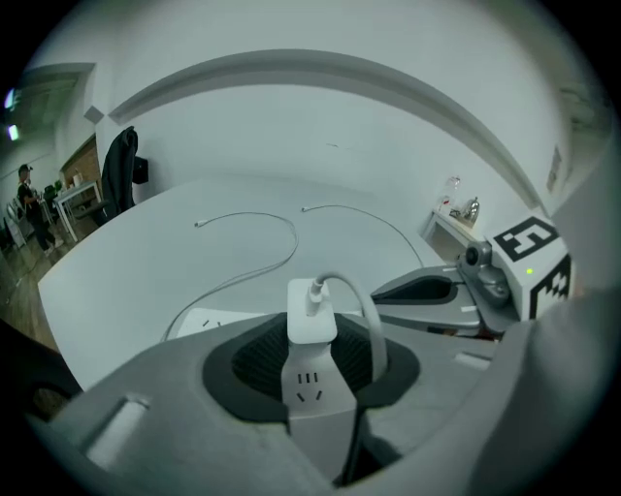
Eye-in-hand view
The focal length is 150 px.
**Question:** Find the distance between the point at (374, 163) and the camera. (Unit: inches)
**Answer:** 32.3 in

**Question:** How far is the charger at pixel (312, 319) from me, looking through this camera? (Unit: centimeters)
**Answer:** 10.4 cm

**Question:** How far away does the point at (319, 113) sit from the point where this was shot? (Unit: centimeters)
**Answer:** 69.5 cm

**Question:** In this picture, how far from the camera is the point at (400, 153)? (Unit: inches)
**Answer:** 29.8 in

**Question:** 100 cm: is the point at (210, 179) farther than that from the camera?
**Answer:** No

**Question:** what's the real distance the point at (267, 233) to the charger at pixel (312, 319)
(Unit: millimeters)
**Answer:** 242 mm

